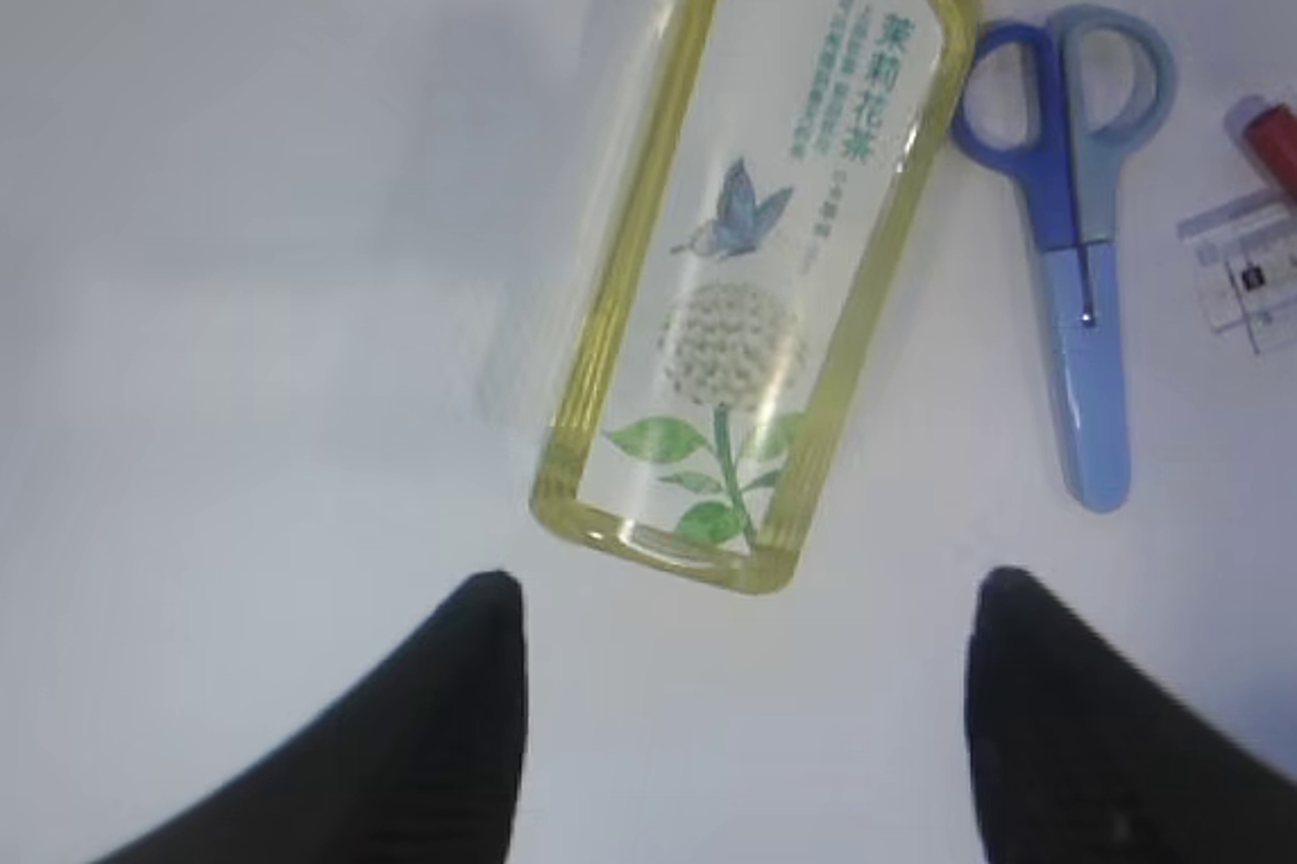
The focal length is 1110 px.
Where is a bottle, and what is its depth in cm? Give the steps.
Pixel: (824, 28)
Opposite edges: (638, 150), (906, 234)
Size in the image = √((906 - 638)² + (234 - 150)²) = 281 px
Physical size ≈ 5.6 cm
Distance from the camera = focal length · physical size / size in the image = 1110 · 5.6 / 281 = 22.1 cm
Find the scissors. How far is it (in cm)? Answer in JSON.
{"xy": [1066, 173], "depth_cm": 26.8}
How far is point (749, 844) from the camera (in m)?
0.30
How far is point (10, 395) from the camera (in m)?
0.27
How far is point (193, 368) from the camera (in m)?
0.27
